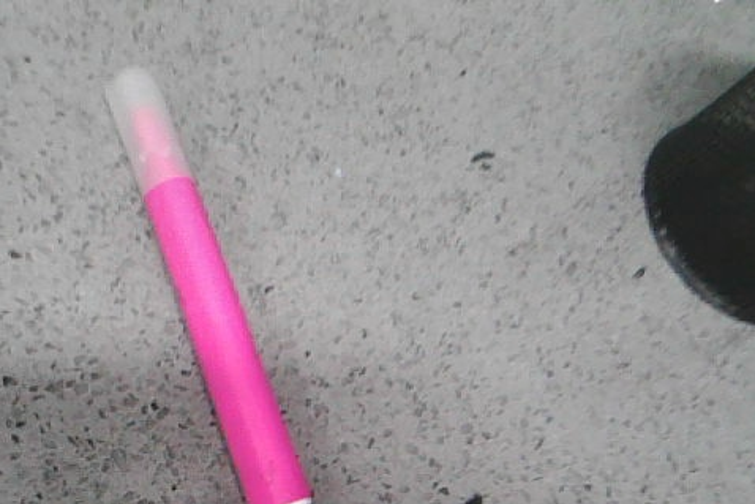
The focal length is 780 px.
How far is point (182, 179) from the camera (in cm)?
21.3
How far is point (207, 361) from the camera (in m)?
0.20
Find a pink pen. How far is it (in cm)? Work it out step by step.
Location: (275, 485)
Edge pixels: (182, 310), (234, 291)
Apparent size = sqrt((234 - 182)**2 + (310 - 291)**2) = 55 px
True size ~ 1.5 cm
Distance from the camera = focal length * true size / apparent size = 780 * 1.5 / 55 = 21.3 cm
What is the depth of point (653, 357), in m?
0.26
